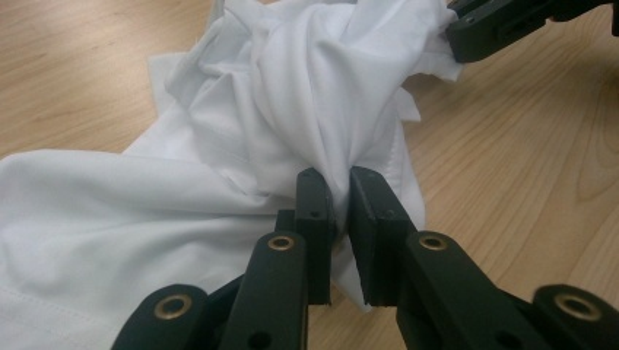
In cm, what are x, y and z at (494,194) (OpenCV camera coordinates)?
(9.0, 0.9, 15.3)

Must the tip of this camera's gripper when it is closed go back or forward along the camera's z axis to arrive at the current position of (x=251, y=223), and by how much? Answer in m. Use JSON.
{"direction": "forward", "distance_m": 0.025}

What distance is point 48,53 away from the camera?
0.203 meters

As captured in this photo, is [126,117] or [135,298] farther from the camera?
[126,117]

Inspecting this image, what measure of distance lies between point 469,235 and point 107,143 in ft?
0.597

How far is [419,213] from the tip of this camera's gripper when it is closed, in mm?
39

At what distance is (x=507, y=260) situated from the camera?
0.441 ft

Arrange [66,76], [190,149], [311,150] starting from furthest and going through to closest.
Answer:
1. [66,76]
2. [190,149]
3. [311,150]

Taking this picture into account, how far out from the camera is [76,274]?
4.47 inches

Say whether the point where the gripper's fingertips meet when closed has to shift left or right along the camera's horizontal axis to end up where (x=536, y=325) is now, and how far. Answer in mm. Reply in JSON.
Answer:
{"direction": "right", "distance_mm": 30}

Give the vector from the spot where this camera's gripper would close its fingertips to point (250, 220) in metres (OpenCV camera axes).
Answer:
(-0.035, 0.013, 0.025)

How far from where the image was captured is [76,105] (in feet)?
0.582

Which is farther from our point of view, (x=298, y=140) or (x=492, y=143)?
(x=492, y=143)

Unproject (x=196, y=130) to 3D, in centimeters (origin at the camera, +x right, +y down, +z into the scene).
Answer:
(-5.8, -2.3, 16.1)

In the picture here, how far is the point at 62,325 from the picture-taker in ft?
0.338

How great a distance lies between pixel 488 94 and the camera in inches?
7.66

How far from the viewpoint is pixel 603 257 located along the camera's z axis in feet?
0.448

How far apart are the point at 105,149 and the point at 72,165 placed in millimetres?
34

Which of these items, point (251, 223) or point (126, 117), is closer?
point (251, 223)

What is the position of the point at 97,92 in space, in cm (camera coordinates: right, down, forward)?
(-12.4, -4.8, 18.4)

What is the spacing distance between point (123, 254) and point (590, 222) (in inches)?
8.01

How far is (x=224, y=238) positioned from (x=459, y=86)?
0.166 metres

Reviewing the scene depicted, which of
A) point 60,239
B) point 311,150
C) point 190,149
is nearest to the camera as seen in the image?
point 311,150

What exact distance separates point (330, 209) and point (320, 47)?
0.052 m

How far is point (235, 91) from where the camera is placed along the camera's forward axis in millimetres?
131

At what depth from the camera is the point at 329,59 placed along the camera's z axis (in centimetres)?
10.1
